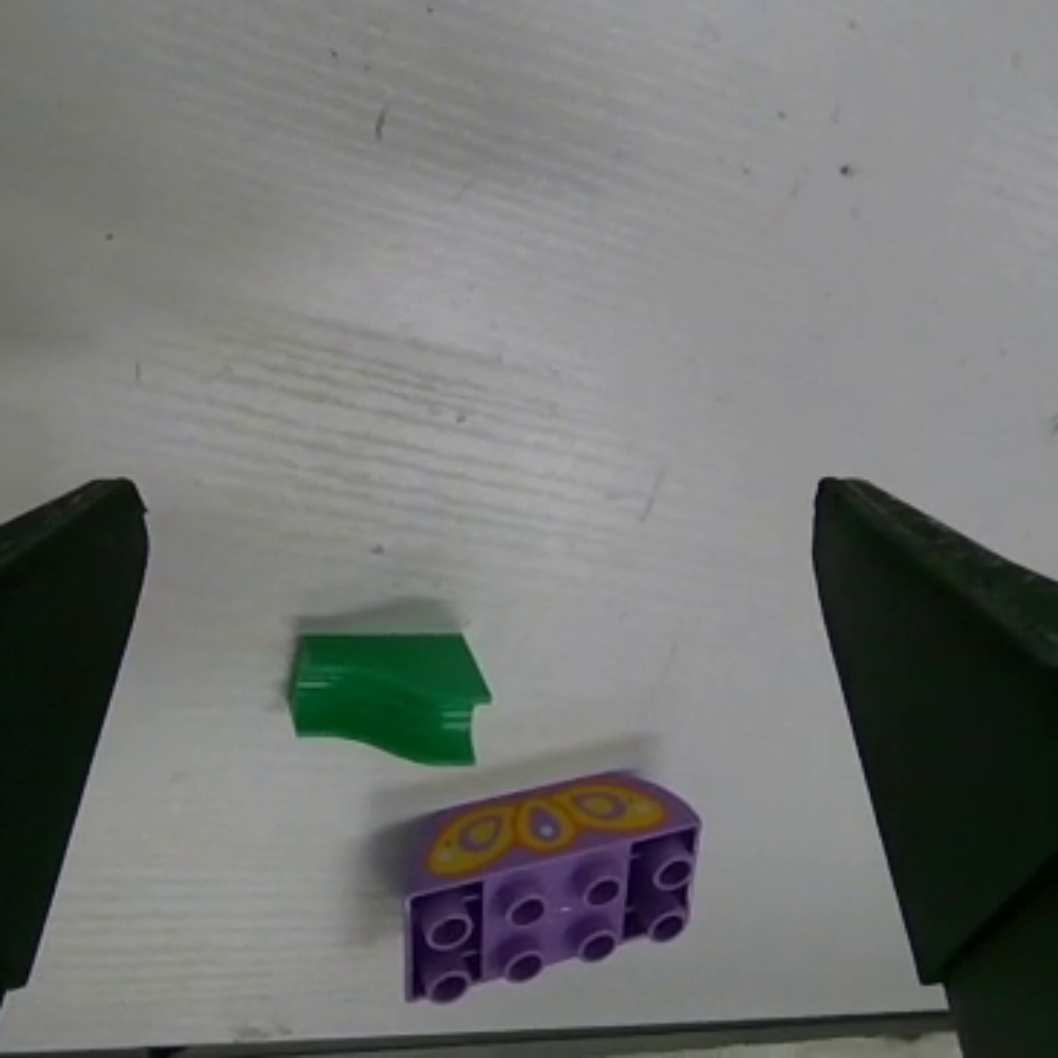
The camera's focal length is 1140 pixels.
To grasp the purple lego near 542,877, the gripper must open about 1.4 inches.
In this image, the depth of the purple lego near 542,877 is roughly 8.8 inches.
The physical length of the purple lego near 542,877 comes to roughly 2.4 inches.
